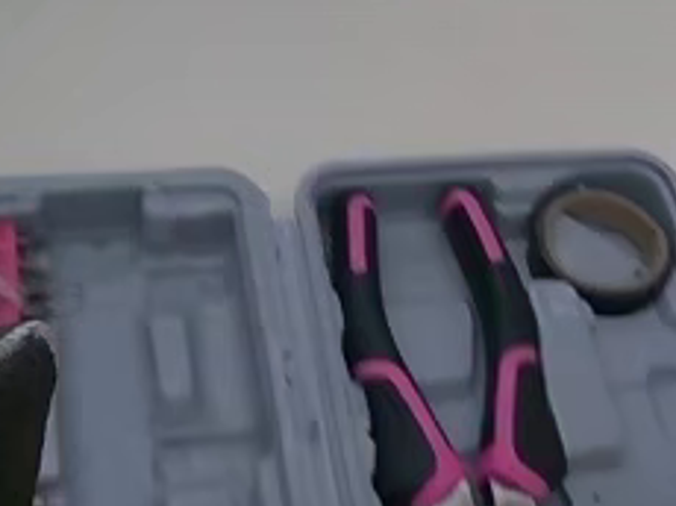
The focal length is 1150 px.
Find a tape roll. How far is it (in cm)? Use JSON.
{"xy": [595, 242], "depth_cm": 34.8}
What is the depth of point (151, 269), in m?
0.321
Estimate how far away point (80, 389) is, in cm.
29.5
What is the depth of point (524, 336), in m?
0.309
